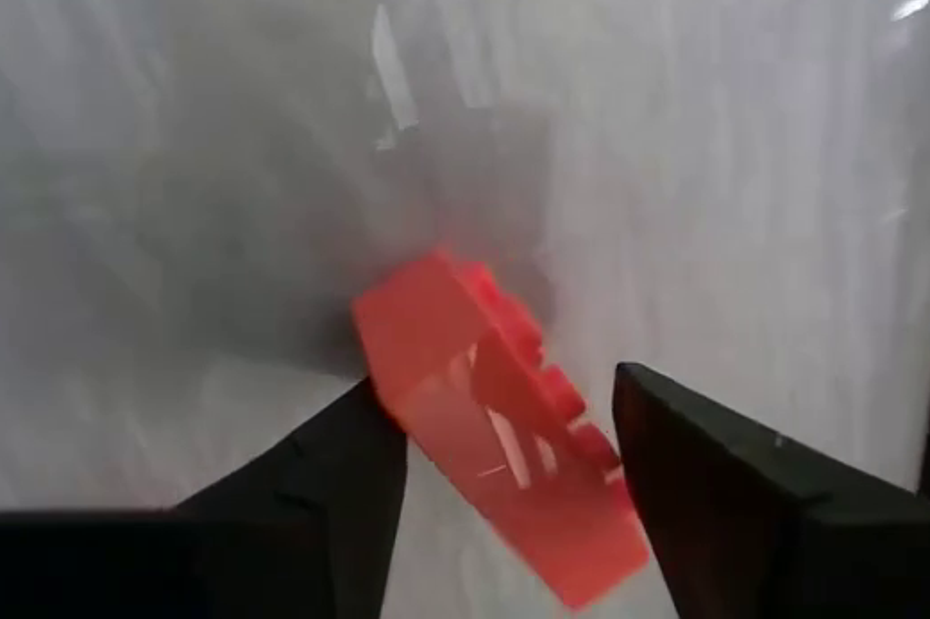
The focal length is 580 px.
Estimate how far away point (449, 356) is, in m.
0.080
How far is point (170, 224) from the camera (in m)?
0.092
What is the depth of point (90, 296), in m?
0.093
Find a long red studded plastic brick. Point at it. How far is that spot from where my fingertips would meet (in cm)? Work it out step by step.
Where the fingertips would meet: pixel (503, 396), depth: about 10.9 cm
Long red studded plastic brick: pixel (487, 410), depth: about 8.2 cm
Forward = object depth - fingertip depth = 8.2 - 10.9 = -2.7 cm
Right of the fingertips: about -0.5 cm
Down from the fingertips: about -0.3 cm
Total distance = sqrt(forward^2 + right^2 + down^2) = sqrt((-2.7)^2 + (-0.5)^2 + (-0.3)^2) = 2.8 cm
